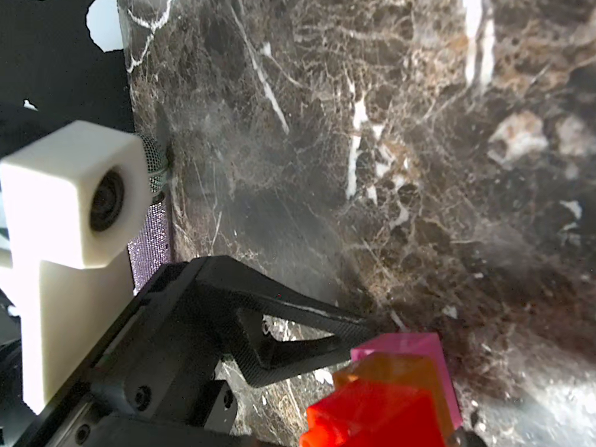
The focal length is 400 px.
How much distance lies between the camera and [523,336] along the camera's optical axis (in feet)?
0.36

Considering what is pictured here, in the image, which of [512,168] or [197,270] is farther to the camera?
[197,270]

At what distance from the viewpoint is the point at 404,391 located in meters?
0.11

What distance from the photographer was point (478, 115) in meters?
0.11

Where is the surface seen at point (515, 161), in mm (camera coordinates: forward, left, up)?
(103, -61, 16)

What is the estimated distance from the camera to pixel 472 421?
0.436 ft

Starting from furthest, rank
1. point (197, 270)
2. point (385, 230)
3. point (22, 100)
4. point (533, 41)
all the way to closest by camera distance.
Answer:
point (22, 100)
point (197, 270)
point (385, 230)
point (533, 41)

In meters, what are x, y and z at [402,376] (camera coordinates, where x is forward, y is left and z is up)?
(0.116, -0.032, -0.043)

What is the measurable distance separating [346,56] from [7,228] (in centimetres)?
12.2

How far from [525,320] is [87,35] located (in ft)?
1.86

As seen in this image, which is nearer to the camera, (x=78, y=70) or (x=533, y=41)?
(x=533, y=41)

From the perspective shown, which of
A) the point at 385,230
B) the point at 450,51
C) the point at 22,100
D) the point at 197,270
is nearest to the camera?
the point at 450,51

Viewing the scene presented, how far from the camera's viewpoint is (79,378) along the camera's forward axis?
150 mm

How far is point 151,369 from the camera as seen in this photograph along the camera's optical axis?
154 mm

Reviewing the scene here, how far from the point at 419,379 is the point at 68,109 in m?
0.54

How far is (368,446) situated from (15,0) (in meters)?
0.57

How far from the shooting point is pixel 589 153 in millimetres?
87

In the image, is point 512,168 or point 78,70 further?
point 78,70

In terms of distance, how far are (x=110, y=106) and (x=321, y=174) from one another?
448 millimetres

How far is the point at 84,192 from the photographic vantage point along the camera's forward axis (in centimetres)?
11.2

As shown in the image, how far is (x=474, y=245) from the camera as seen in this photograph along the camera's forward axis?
0.12m

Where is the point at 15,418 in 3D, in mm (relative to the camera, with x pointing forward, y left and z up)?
(168, 106, -70)

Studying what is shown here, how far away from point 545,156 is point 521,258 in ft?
0.09
